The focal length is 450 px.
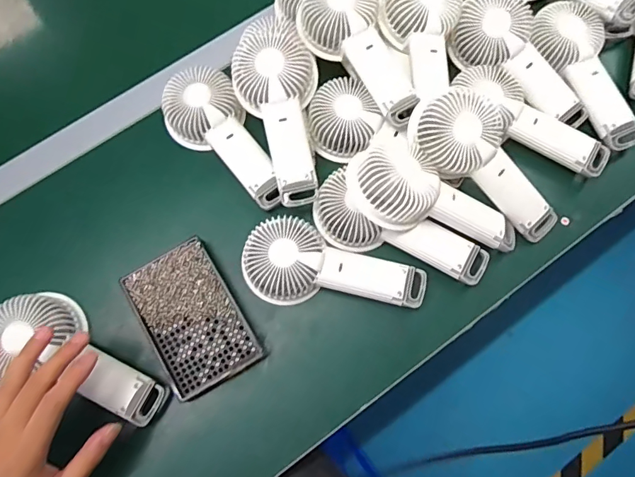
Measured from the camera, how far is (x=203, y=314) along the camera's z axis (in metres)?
0.437

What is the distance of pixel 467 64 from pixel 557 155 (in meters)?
0.139

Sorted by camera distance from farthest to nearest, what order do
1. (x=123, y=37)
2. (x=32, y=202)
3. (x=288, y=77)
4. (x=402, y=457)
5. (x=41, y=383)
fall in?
(x=402, y=457) > (x=123, y=37) > (x=32, y=202) > (x=288, y=77) > (x=41, y=383)

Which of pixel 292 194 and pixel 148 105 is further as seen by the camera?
pixel 148 105

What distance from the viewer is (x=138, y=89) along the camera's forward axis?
515 millimetres

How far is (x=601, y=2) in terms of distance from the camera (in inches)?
19.41

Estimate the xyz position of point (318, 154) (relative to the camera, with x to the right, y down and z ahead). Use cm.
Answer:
(0.1, -9.1, 48.9)

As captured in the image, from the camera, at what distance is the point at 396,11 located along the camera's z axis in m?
0.472

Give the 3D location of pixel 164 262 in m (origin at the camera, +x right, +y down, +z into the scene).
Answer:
(-0.150, 0.024, 0.439)

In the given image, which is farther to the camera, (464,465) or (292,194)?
(464,465)

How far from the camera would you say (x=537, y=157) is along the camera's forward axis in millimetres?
499

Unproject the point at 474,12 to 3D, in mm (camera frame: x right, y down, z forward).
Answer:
(167, -241, 478)

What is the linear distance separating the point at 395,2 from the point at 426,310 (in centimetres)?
32.3

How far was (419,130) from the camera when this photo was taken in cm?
44.1

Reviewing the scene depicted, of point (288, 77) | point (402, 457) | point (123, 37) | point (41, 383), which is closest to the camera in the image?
point (41, 383)

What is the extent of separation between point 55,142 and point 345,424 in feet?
1.413

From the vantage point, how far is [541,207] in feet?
1.484

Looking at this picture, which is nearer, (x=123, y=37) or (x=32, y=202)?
(x=32, y=202)

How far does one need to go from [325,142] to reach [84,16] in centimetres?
46.8

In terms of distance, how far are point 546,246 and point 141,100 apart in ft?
1.566

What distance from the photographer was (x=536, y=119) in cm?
47.3

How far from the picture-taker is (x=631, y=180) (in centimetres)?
48.6

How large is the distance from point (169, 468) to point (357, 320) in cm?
22.7
